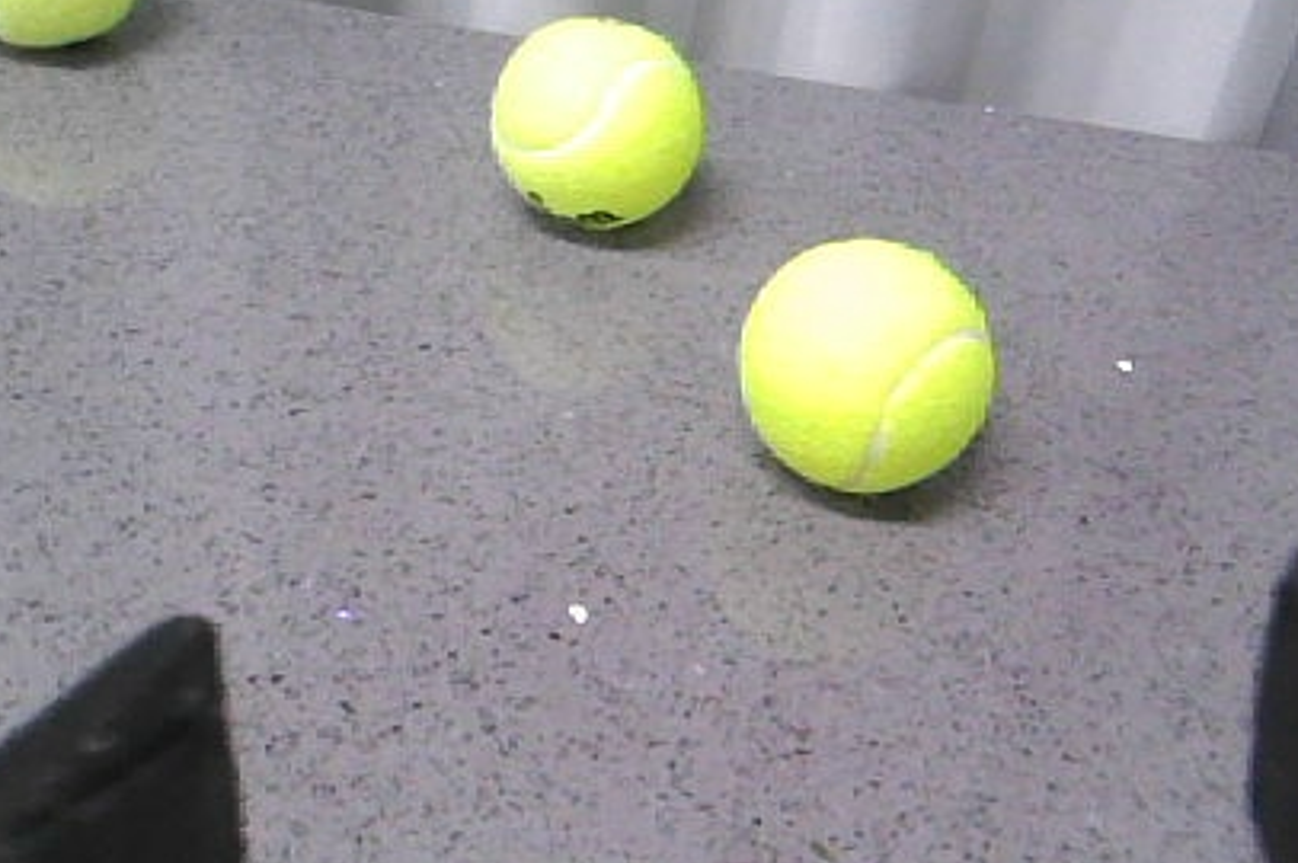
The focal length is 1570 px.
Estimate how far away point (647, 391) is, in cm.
44.7
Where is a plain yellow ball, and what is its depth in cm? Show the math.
Pixel: (864, 340)
Edge pixels: (740, 367), (995, 367)
Size in pixels = 995 - 740 = 255 px
Real size ≈ 6.6 cm
Distance = focal length * real size / size in pixels = 1570 * 6.6 / 255 = 40.6 cm
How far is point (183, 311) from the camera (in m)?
0.446
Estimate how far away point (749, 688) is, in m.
0.361
